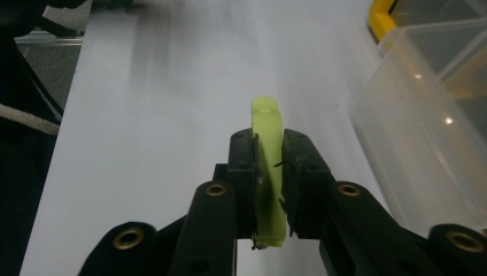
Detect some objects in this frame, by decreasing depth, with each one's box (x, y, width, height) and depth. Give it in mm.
- yellow plastic frame: [369, 0, 27, 41]; 287 mm
- clear plastic container: [350, 20, 137, 216]; 146 mm

